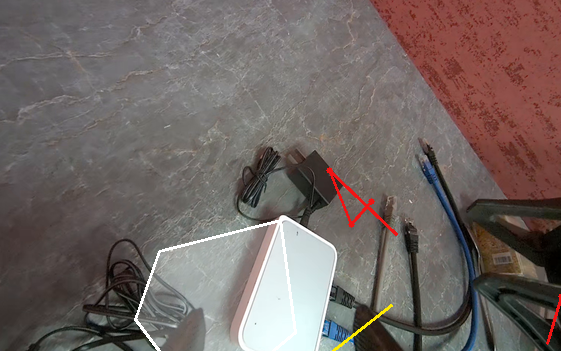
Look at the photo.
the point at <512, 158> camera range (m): 0.537
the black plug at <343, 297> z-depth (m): 0.258
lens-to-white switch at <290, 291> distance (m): 0.210
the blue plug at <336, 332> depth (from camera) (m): 0.225
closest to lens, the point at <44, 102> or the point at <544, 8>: point at <44, 102>
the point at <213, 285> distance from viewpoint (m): 0.207
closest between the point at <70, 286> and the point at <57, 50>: point at <70, 286>
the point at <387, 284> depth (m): 0.292
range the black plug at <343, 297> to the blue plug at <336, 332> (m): 0.039
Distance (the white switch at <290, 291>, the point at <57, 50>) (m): 0.278
